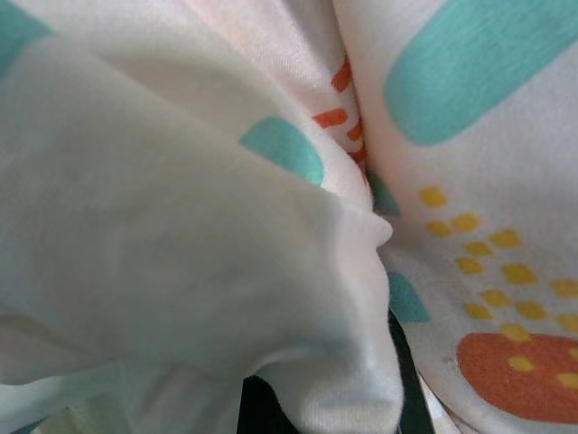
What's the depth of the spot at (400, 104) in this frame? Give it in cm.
6.1cm.
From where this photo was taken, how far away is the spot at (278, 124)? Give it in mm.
63mm.
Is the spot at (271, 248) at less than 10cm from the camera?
Yes.
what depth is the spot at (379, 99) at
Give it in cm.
6.3cm.
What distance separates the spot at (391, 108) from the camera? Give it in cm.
6.3cm.
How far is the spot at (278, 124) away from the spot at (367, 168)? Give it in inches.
0.9in.
